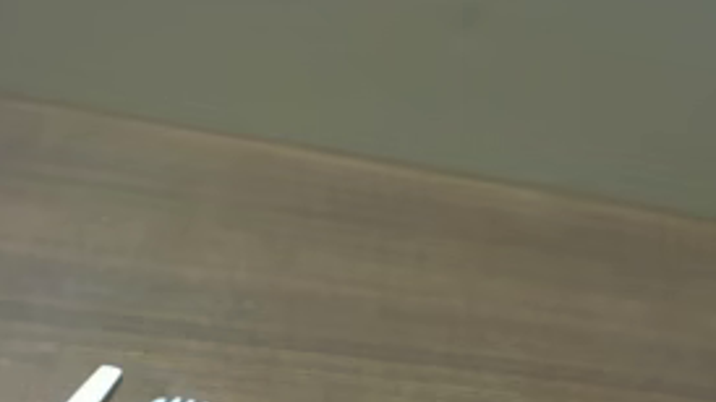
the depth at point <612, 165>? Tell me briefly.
It's 61.5 cm away.

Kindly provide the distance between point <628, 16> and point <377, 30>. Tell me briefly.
Around 16.8 cm, point to point.

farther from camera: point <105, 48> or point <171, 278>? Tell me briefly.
My answer is point <105, 48>.

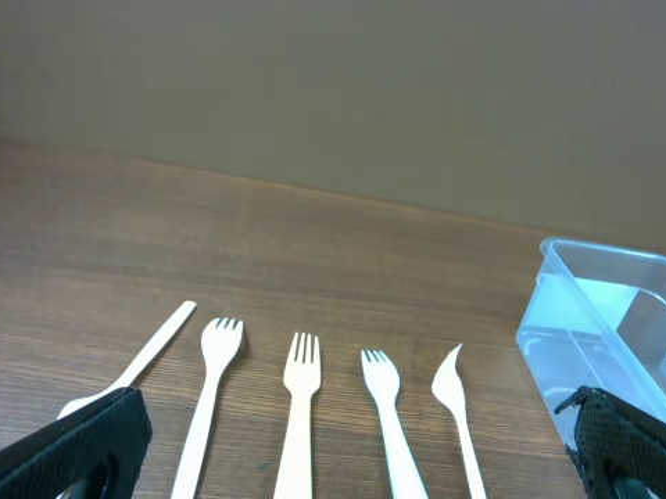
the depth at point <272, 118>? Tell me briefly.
It's 57.8 cm away.

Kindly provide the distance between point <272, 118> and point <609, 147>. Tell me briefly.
Around 43.9 cm, point to point.

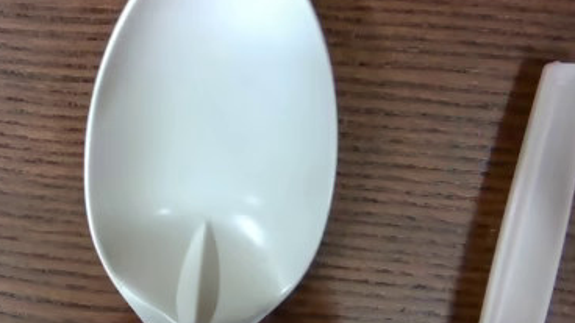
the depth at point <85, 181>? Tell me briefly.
It's 7.7 cm away.

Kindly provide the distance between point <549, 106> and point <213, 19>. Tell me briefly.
Around 5.5 cm, point to point.

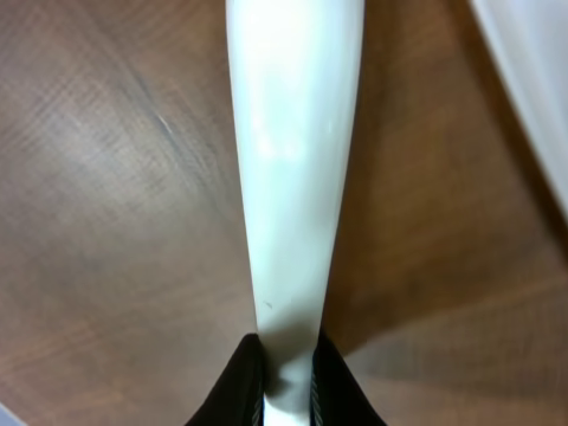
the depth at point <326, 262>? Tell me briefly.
It's 8.3 cm away.

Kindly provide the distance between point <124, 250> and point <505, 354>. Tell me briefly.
Around 9.4 cm, point to point.

